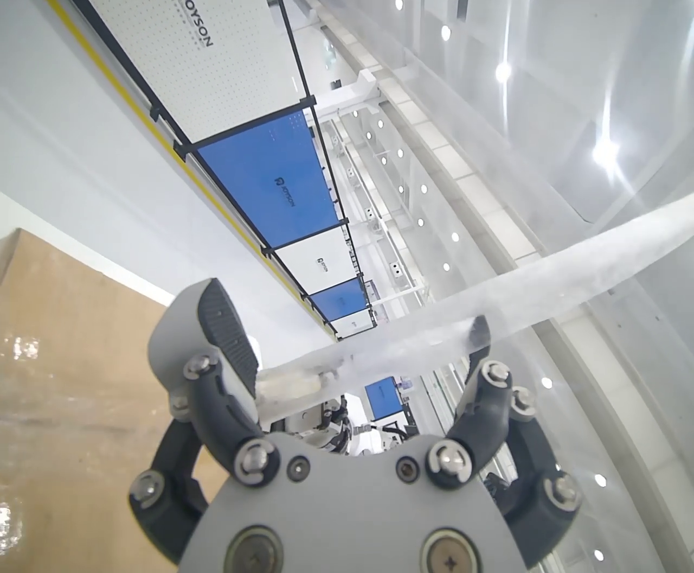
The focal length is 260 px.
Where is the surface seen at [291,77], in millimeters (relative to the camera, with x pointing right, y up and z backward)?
(-451, 1492, -1790)

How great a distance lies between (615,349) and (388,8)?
329.93 inches

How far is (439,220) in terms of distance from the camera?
6.104 m

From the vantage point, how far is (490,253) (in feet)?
17.434

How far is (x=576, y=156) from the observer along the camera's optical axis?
357.4 cm

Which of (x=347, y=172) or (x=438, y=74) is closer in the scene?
(x=438, y=74)

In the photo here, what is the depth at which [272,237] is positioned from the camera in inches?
120.25

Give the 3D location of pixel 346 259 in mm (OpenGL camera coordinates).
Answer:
(-115, 390, -3769)

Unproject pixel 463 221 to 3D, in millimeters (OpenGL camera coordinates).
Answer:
(2401, 1437, -5675)

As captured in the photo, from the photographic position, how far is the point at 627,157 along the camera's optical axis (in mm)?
2986

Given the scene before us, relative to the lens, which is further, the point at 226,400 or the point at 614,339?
the point at 614,339

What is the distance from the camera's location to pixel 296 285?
157.44 inches

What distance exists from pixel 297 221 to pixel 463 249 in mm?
4177

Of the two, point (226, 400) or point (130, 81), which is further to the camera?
point (130, 81)

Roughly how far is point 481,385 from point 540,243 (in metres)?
5.622

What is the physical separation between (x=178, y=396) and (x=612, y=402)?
5432 mm

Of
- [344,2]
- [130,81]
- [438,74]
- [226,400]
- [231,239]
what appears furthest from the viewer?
[344,2]

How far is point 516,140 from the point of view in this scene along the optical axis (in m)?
4.335

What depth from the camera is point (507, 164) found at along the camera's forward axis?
4.654 metres

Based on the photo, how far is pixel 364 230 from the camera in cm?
697.4

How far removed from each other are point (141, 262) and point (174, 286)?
0.734 feet

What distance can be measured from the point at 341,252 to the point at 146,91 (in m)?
2.472

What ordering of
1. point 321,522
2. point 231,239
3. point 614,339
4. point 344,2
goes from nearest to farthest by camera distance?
point 321,522 < point 231,239 < point 614,339 < point 344,2
